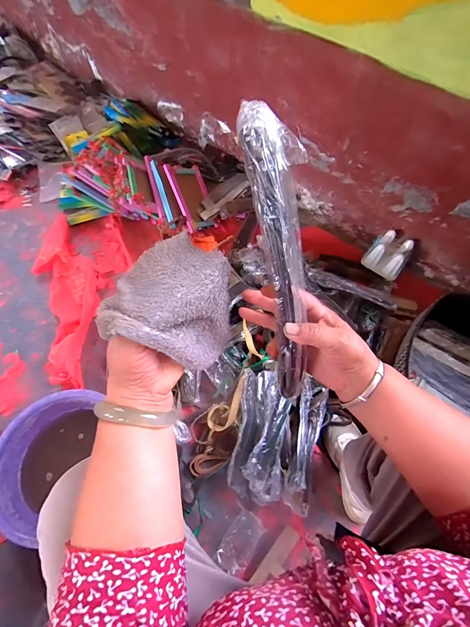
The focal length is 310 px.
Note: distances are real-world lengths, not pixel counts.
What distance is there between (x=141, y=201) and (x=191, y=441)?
71.4 cm

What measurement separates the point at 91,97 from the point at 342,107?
3.869 ft

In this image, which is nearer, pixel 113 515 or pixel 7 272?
pixel 113 515

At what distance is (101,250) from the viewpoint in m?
1.051

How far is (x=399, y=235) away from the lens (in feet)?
3.336

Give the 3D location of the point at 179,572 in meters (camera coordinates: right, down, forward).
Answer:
(-0.048, 0.222, 0.266)

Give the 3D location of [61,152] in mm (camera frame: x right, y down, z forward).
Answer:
(-709, -655, 1262)

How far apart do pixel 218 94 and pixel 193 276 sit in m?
1.086

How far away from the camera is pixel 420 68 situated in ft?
2.474

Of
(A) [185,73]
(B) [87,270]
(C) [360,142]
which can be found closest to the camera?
(C) [360,142]

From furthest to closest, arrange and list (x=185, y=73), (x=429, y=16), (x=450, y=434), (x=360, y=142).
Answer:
(x=185, y=73) > (x=360, y=142) > (x=429, y=16) > (x=450, y=434)

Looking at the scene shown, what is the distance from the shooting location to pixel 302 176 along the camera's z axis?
1085mm

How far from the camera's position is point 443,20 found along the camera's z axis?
664 mm

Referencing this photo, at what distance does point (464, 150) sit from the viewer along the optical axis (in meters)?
0.772

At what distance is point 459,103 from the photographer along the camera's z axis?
2.258ft

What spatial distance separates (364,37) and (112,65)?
1097 mm

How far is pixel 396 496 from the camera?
40.7cm

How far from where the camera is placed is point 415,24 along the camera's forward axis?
2.278ft

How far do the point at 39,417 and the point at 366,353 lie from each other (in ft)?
2.561

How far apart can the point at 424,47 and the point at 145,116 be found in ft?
3.439

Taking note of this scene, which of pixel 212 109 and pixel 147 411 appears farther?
pixel 212 109

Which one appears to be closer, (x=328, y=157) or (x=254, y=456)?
(x=254, y=456)

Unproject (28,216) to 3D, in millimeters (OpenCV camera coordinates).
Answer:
(-746, -350, 1119)
